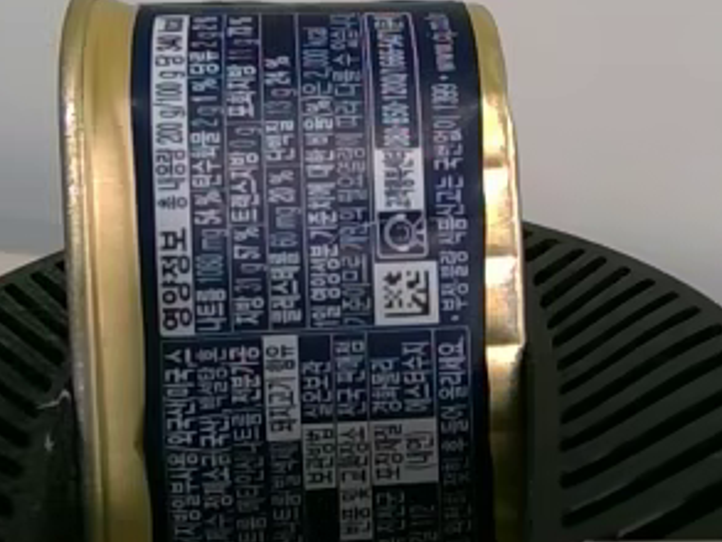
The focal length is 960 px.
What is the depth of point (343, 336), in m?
0.100
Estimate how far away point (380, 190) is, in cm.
10.1
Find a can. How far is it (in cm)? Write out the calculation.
Location: (326, 392)
Edge pixels: (79, 398), (517, 371)
Size in pixels = sqrt((517 - 79)^2 + (398 - 371)^2) = 439 px
Physical size ≈ 4.5 cm
Depth = focal length * physical size / size in pixels = 960 * 4.5 / 439 = 9.8 cm
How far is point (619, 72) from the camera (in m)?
0.545
